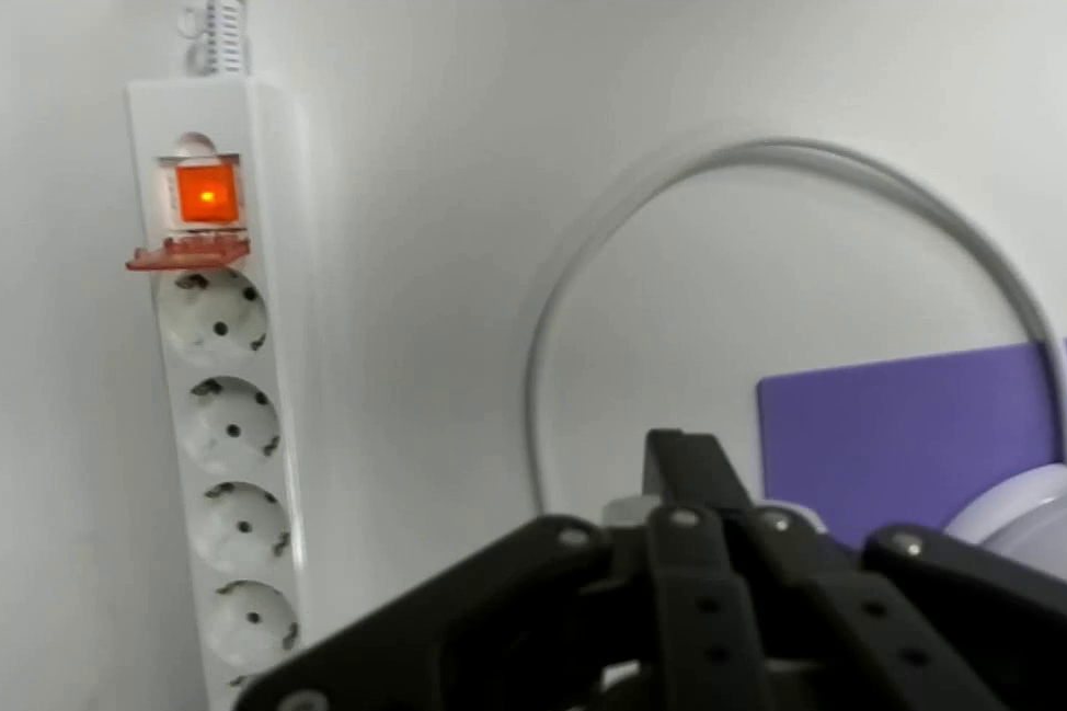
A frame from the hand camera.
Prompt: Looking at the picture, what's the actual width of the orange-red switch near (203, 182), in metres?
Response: 0.021 m

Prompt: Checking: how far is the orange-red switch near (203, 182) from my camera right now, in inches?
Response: 11.4 in

